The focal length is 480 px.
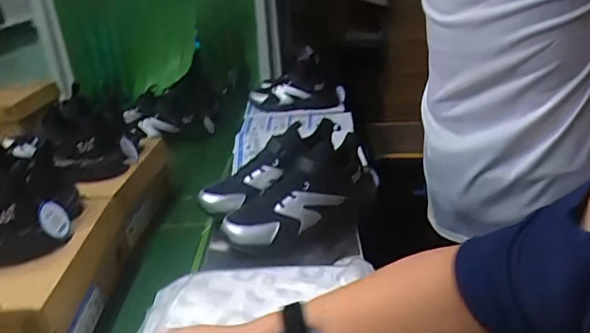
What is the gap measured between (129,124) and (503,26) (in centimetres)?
80.6

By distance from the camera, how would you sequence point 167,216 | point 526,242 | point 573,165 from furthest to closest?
point 167,216 → point 573,165 → point 526,242

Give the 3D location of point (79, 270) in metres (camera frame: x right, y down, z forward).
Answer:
(-0.256, 0.124, 0.573)

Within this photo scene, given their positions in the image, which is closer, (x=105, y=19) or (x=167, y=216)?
(x=167, y=216)

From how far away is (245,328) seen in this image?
37.8cm

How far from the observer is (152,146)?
0.828 m

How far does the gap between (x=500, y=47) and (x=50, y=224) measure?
1.959 ft

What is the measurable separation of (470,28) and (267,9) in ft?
1.753

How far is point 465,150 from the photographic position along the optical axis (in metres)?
0.760

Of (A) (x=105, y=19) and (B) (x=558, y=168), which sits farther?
(A) (x=105, y=19)

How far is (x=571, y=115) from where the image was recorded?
627 mm

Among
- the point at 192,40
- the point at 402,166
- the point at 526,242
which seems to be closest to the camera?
the point at 526,242

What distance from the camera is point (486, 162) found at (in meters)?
0.734

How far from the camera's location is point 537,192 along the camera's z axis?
0.701 meters

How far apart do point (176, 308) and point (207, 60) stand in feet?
2.356

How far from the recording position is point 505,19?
0.577 meters

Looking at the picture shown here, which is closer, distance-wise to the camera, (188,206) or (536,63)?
(536,63)

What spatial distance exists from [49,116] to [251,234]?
0.330m

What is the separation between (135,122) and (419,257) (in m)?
0.854

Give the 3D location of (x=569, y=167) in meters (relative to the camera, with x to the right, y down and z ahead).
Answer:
(0.377, 0.001, 0.664)

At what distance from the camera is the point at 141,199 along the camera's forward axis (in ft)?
2.437

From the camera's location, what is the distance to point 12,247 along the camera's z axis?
542 mm

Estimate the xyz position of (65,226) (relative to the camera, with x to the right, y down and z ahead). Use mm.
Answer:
(-282, 73, 594)
